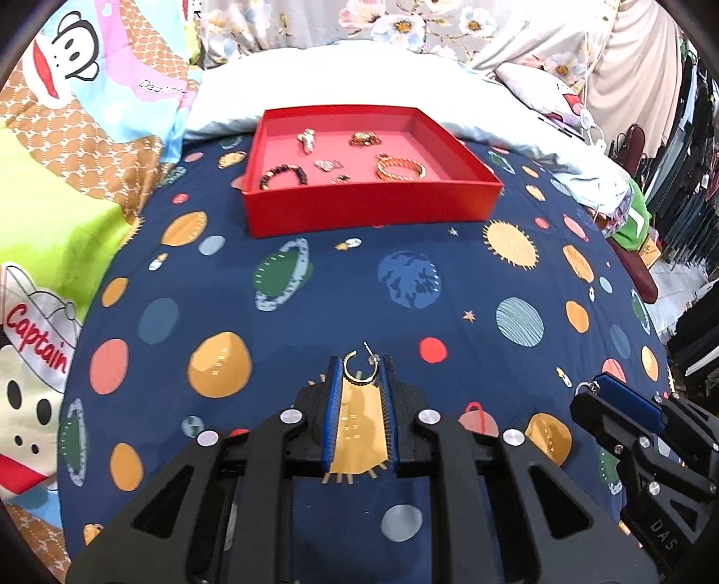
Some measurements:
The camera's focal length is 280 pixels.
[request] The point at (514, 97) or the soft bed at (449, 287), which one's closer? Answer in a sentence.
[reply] Of the soft bed at (449, 287) and the point at (514, 97), the camera is closer to the soft bed at (449, 287).
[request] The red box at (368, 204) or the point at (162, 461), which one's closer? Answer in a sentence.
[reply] Between the point at (162, 461) and the red box at (368, 204), the one more in the foreground is the point at (162, 461).
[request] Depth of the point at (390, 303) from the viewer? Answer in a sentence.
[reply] Measured from the camera, the point at (390, 303) is 20.3 centimetres away.
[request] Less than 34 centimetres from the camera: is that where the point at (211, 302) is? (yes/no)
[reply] yes
